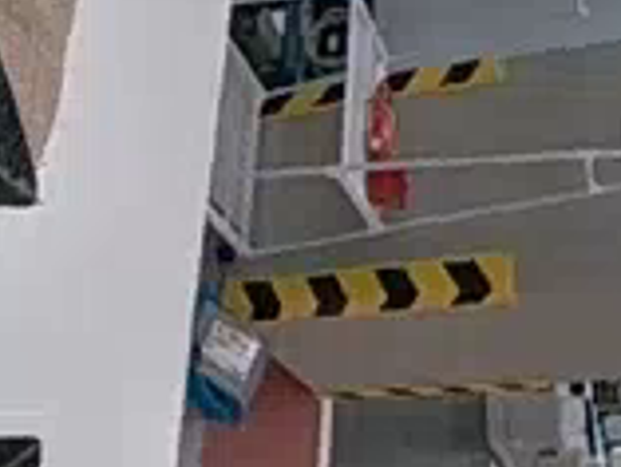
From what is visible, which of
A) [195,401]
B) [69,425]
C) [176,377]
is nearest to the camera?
[69,425]

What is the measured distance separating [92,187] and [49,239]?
0.155ft

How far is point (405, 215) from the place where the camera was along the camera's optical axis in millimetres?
2274

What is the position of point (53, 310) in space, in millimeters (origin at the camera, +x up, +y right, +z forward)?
(-36, -118, 399)

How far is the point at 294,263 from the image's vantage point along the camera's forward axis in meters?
2.35

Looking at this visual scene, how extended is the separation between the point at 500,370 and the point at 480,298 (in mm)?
565

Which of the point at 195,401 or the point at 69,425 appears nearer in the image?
the point at 69,425

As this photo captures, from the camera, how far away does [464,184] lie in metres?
2.28

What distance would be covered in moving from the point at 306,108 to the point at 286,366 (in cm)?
82.1

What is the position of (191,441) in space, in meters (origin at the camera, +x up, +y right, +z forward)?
(-0.569, -0.323, 2.315)

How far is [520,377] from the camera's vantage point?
2.69m

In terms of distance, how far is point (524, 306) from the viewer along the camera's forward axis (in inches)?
87.95

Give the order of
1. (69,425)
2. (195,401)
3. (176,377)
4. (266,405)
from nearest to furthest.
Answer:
1. (69,425)
2. (176,377)
3. (195,401)
4. (266,405)

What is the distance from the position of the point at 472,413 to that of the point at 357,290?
4.15 meters

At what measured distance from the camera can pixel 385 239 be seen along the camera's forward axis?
228.2cm

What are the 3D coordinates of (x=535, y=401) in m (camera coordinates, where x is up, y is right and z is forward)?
(-1.426, 1.911, 7.111)

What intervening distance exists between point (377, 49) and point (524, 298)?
2.510 ft

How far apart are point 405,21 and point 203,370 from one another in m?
1.23

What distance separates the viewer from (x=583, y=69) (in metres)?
2.35

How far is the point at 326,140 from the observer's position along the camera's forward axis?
2.54 m

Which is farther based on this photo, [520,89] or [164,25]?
[520,89]

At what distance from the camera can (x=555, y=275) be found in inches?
82.95
